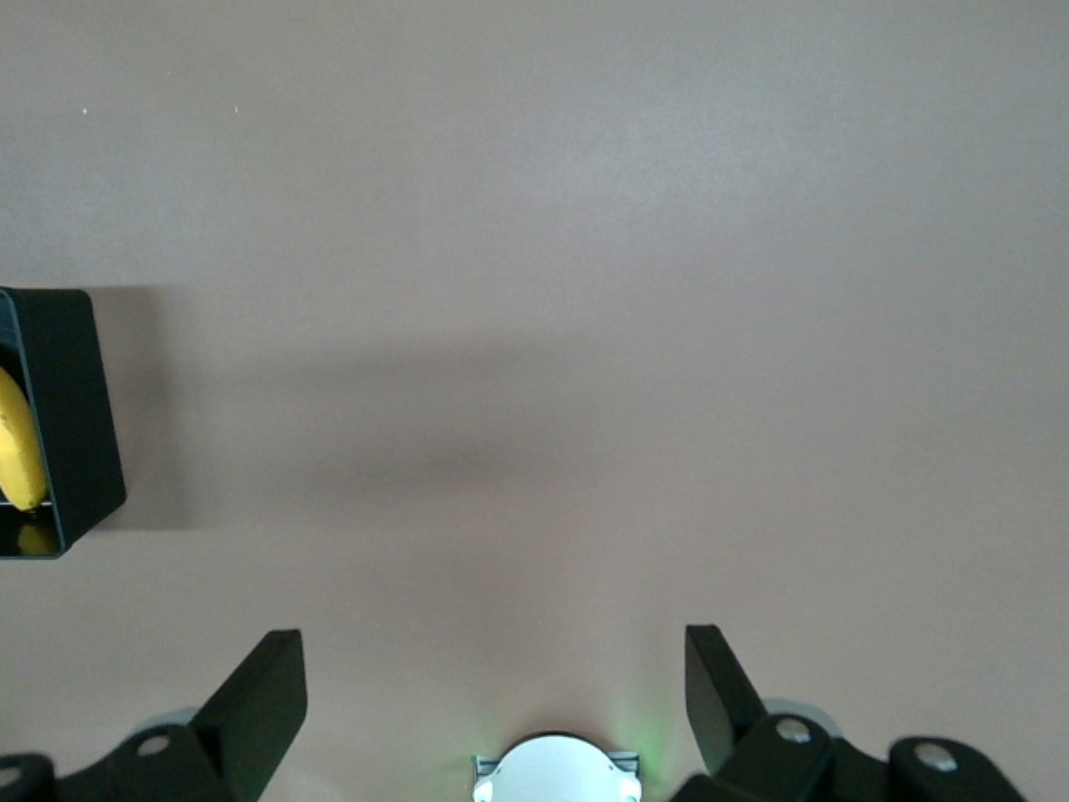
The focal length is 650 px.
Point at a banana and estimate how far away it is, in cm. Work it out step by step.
Location: (24, 485)
Edges: (23, 395), (23, 510)
Size in pixels = 510 - 395 = 115 px
Real size: about 10.9 cm
Distance = focal length * real size / size in pixels = 650 * 10.9 / 115 = 61.6 cm
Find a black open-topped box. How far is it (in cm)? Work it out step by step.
Location: (50, 350)
Edges: (62, 289), (62, 552)
Size in pixels = 552 - 289 = 263 px
Real size: about 23.8 cm
Distance = focal length * real size / size in pixels = 650 * 23.8 / 263 = 58.8 cm
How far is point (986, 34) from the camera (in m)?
0.532
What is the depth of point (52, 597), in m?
0.705
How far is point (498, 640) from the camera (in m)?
0.692
